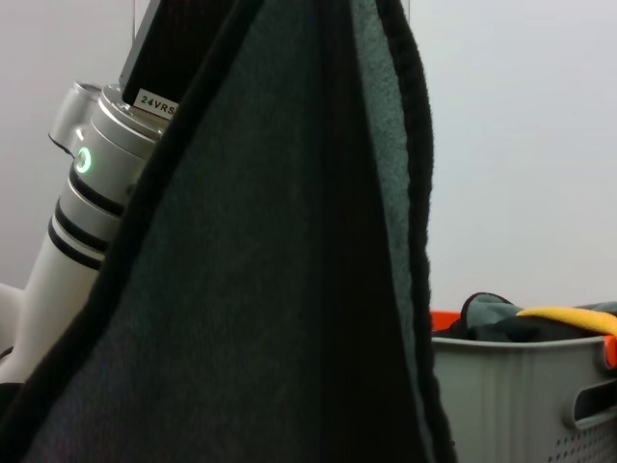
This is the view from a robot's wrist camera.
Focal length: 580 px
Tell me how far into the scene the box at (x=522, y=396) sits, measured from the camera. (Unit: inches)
16.1 in

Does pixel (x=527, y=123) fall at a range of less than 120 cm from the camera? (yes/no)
yes

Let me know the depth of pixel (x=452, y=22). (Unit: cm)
83.4 cm

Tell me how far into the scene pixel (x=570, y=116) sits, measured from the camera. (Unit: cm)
66.2 cm

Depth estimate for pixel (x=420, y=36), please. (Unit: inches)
34.9 in

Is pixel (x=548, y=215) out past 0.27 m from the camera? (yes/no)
yes

